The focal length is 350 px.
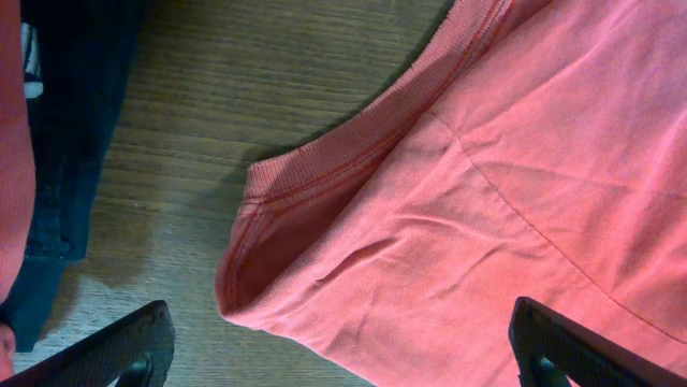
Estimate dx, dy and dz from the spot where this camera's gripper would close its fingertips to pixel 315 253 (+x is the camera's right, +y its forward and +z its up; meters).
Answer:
(-0.012, 0.059, 0.008)

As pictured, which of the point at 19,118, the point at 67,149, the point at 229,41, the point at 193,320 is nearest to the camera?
the point at 19,118

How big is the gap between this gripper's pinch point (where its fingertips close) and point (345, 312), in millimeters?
77

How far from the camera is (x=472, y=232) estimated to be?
16.8 cm

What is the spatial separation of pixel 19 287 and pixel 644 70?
0.28 m

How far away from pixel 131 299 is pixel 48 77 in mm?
97

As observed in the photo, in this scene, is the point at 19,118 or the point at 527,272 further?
the point at 527,272

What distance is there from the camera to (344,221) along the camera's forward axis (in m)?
0.15

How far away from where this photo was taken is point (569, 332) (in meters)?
0.07

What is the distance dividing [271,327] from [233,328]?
0.059ft

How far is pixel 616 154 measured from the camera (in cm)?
16.7

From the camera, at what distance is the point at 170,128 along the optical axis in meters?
0.14

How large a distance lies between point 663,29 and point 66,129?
9.83 inches

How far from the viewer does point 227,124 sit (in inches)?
5.78

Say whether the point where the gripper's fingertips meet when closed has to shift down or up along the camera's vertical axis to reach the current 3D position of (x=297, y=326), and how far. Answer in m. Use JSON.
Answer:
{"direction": "down", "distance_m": 0.030}

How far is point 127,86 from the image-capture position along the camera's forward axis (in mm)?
140

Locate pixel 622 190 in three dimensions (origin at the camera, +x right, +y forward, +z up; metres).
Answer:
(0.139, 0.172, 0.002)

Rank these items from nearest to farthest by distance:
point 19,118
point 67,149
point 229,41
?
point 19,118 → point 67,149 → point 229,41

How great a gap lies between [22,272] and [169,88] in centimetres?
8.7

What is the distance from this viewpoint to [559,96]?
0.16 m

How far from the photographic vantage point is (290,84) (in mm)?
146

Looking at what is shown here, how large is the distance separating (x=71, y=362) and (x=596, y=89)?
209mm

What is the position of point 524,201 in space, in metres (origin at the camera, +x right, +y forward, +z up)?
(0.087, 0.167, -0.003)

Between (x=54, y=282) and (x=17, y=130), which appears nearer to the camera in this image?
(x=17, y=130)

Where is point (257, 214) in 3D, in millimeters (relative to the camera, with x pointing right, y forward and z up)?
(-38, 155, -9)

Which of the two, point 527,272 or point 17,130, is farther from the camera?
point 527,272

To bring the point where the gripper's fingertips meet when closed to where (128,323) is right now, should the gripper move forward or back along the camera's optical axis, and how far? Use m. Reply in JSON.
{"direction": "back", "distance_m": 0.017}
